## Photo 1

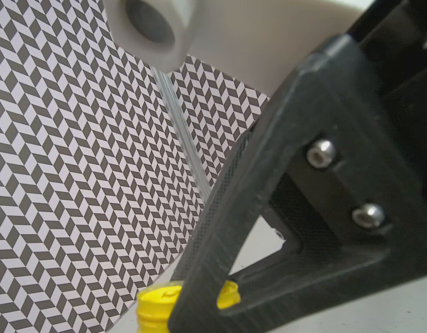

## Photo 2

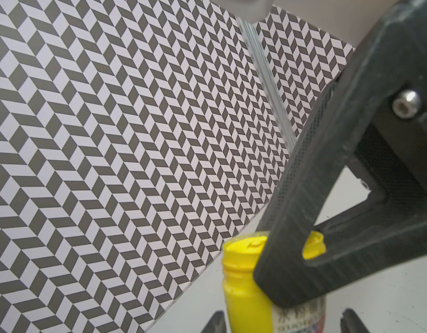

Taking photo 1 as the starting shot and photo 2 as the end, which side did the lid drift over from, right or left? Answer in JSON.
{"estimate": "left"}
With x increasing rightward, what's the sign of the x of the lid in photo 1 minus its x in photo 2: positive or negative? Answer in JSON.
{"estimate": "negative"}
